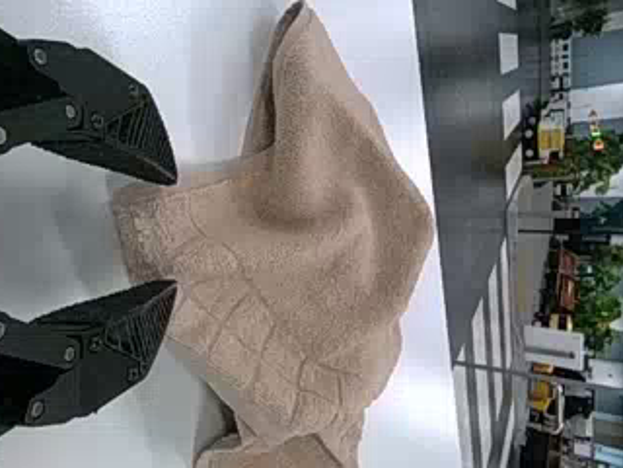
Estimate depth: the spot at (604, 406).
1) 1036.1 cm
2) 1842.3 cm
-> 1) 1036.1 cm
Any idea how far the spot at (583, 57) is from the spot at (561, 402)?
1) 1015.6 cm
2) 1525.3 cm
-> 1) 1015.6 cm
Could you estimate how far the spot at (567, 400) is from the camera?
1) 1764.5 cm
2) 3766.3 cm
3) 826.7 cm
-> 3) 826.7 cm
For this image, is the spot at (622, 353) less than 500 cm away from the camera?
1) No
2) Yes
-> 1) No
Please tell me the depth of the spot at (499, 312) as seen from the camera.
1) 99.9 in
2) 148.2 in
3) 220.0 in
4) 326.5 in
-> 3) 220.0 in
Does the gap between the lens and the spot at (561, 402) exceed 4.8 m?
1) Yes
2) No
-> 1) Yes
